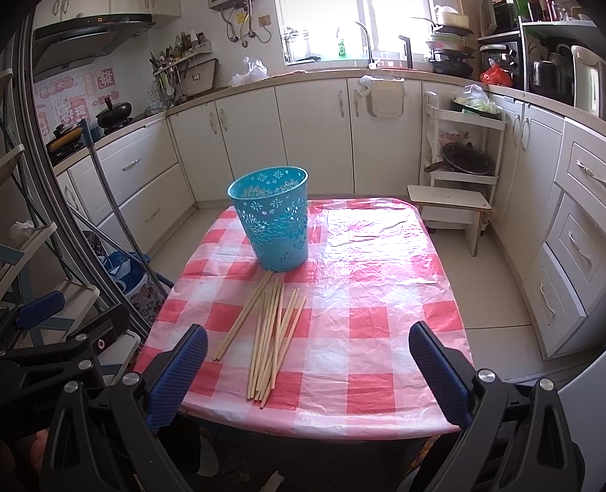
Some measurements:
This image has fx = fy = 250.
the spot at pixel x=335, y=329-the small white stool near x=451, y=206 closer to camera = the spot at pixel x=335, y=329
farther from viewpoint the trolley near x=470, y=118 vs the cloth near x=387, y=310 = the trolley
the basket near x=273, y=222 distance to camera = 0.38 m
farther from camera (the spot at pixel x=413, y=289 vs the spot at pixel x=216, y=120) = the spot at pixel x=216, y=120
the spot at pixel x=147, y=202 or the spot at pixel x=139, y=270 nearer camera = the spot at pixel x=139, y=270
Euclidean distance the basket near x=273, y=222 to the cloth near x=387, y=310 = 0.22 m
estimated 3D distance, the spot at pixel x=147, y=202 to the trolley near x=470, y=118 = 1.69 m
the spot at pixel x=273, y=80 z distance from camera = 1.07 m
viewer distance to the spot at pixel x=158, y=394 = 0.06 m
